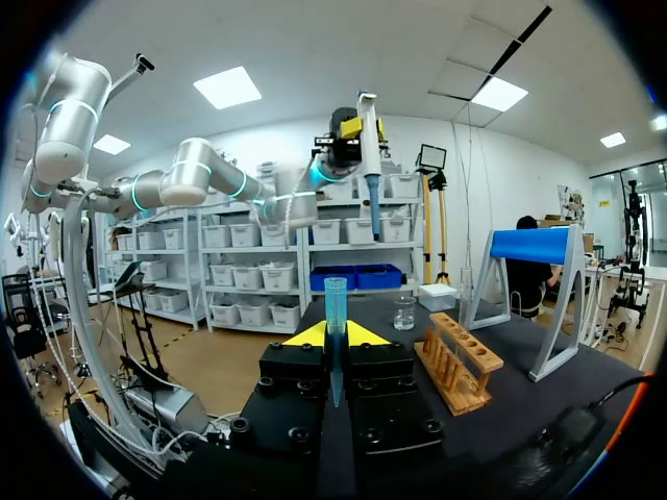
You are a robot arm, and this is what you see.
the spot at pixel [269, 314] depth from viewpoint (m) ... 2.23
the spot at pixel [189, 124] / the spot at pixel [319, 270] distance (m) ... 2.68
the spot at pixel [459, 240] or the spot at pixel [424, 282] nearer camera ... spot at pixel [424, 282]
